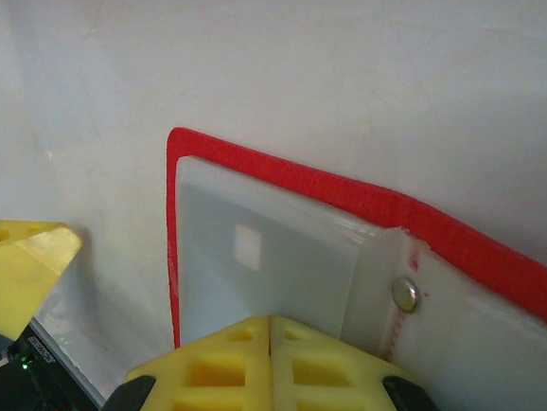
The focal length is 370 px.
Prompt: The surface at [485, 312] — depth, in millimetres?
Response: Close to 63 millimetres.

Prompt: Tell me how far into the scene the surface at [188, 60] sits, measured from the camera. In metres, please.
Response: I'd say 0.098 metres.

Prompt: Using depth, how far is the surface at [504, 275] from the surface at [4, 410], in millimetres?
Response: Roughly 357 millimetres in a straight line.

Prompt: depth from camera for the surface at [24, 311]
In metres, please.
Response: It's about 0.171 metres away.

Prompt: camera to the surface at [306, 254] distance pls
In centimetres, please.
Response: Approximately 8.5 centimetres.

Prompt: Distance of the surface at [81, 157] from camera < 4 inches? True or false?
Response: false

